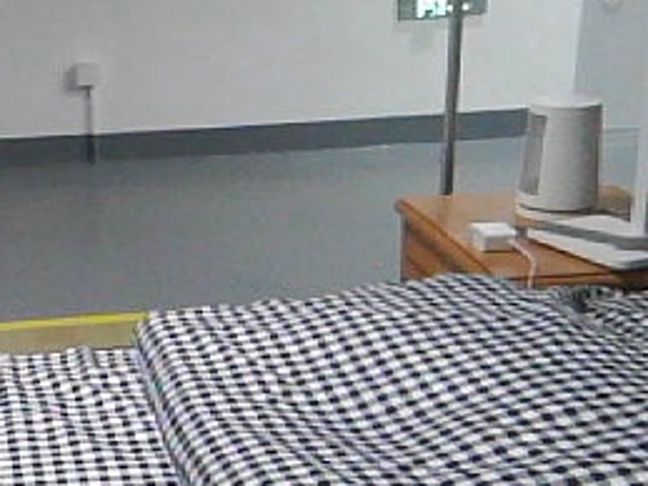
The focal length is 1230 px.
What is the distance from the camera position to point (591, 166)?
6.733ft

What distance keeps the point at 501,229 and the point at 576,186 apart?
7.08 inches

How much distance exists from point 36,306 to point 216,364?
187.7 centimetres

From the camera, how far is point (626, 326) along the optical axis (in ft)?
4.85

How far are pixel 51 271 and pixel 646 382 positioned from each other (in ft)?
7.69

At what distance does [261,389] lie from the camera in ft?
4.03

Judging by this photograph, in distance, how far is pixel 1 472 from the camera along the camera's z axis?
1.16 m

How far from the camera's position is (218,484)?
1.07 m

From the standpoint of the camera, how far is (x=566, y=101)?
206.1cm

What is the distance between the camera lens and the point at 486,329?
4.336 feet

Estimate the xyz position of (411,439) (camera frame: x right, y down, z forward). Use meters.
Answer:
(0.077, 0.175, 1.121)

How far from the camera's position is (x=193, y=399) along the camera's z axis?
1218 millimetres

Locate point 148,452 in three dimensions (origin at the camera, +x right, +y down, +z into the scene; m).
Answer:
(-0.171, 0.207, 1.208)

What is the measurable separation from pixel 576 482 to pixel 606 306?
0.57m

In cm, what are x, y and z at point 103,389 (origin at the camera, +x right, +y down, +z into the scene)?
(-24.2, 16.2, 135.3)

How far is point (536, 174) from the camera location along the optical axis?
6.775ft
